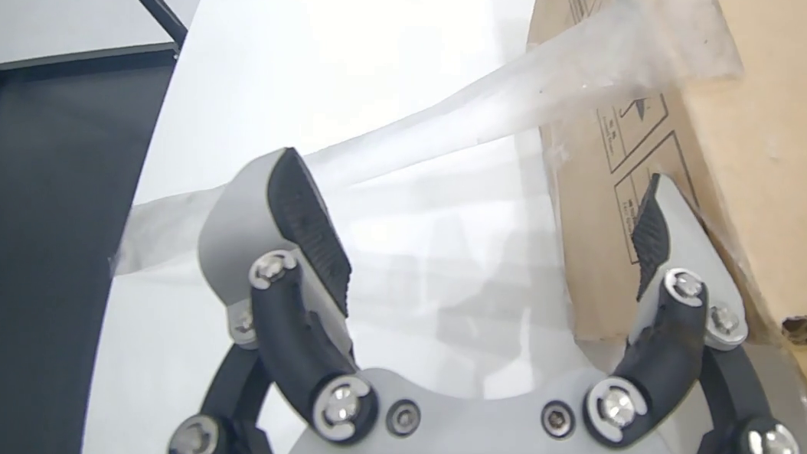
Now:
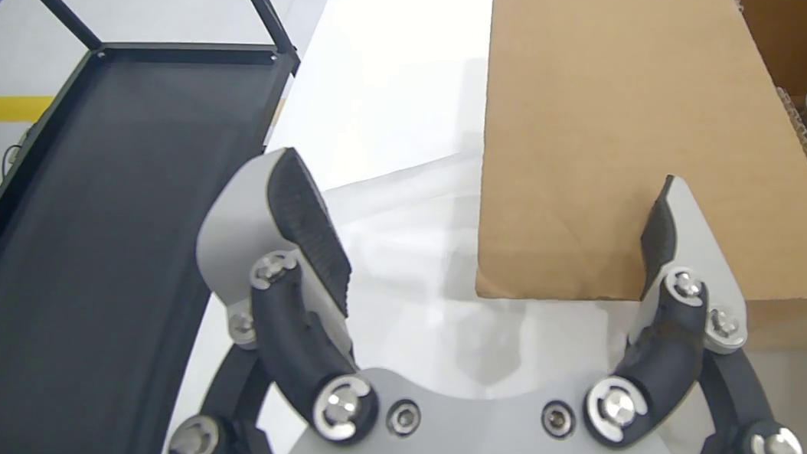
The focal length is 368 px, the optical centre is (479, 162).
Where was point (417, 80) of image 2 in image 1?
[316, 66]
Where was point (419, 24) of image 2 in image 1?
[314, 1]
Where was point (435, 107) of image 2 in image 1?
[337, 95]
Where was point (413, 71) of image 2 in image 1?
[310, 57]
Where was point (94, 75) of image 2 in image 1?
out of view
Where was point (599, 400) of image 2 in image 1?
on the gripper
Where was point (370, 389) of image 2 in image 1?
on the gripper
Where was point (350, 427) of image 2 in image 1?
on the gripper
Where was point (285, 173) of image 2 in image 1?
on the gripper
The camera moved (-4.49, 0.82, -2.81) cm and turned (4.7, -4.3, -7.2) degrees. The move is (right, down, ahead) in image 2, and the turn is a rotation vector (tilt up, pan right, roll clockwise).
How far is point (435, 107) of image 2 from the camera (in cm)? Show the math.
Match in image 1: (337, 95)
Lens distortion: small
With the camera's turn undone = (337, 95) rotated by (-4.7, 4.3, 7.2) degrees = (377, 112)
Parallax in x = 377 − 435 = -58 px
Pixels from centre = 377 − 479 = -102 px
Depth = (focal length × move right − pixels from centre × move ahead) / parallax = (368 × (-4.49) − (-102) × (-2.81)) / (-58) = (-1652.32 − 286.62) / (-58) = -1938.94 / (-58) = 33.4 cm
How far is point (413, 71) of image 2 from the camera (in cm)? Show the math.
Match in image 1: (310, 57)
Lens distortion: small
With the camera's turn undone = (310, 57) rotated by (-4.7, 4.3, 7.2) degrees = (357, 74)
Parallax in x = 357 − 413 = -56 px
Pixels from centre = 357 − 479 = -122 px
Depth = (focal length × move right − pixels from centre × move ahead) / parallax = (368 × (-4.49) − (-122) × (-2.81)) / (-56) = (-1652.32 − 342.82) / (-56) = -1995.14 / (-56) = 35.6 cm
